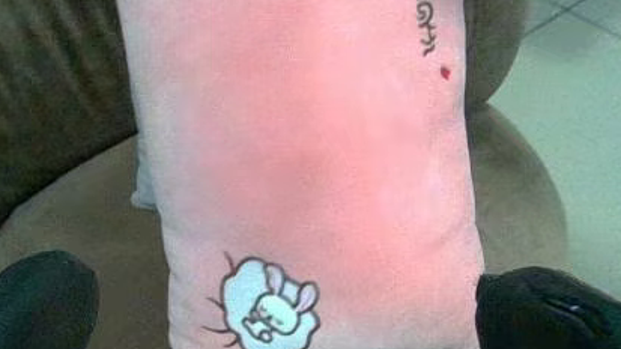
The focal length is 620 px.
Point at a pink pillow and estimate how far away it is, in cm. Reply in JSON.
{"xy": [292, 20], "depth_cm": 41.6}
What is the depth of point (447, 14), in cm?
44.1
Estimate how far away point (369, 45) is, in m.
0.425
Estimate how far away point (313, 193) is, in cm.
44.2
